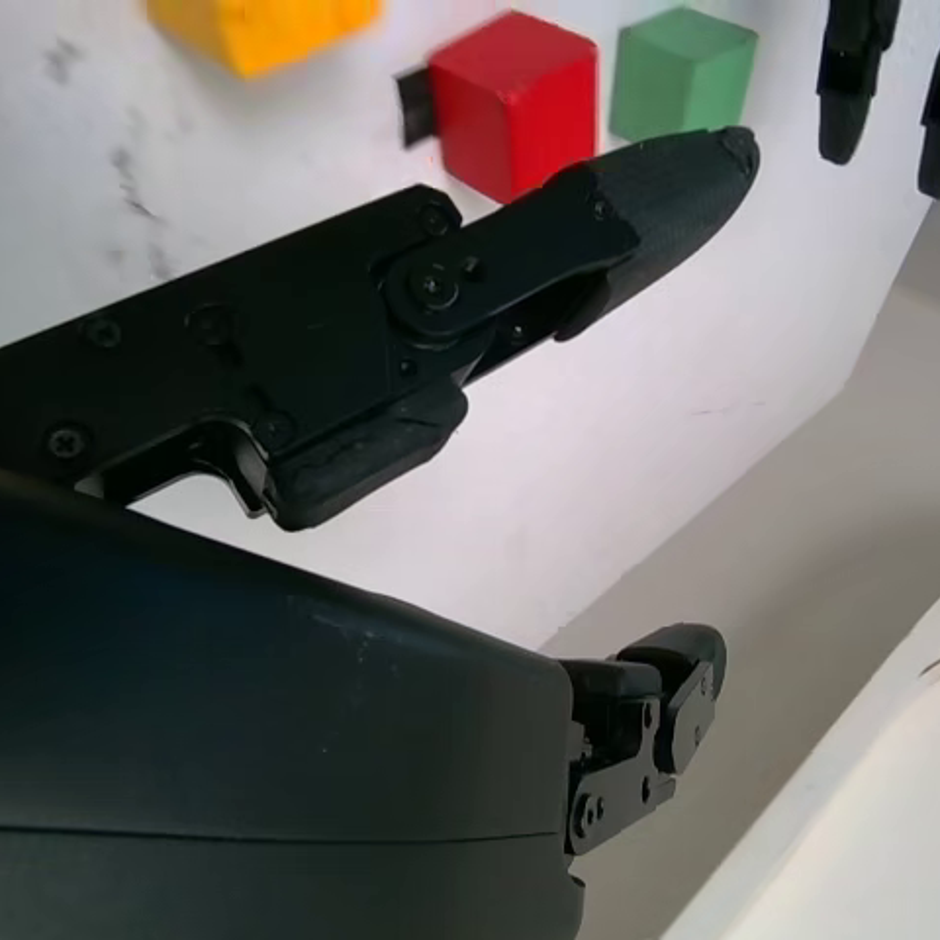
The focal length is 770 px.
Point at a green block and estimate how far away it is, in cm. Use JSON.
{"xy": [684, 59], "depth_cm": 33.2}
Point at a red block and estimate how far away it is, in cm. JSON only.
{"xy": [516, 83], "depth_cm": 26.5}
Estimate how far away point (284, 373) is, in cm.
8.0
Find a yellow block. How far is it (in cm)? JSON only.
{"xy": [253, 38], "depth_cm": 19.1}
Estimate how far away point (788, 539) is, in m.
0.849
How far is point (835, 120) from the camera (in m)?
0.412
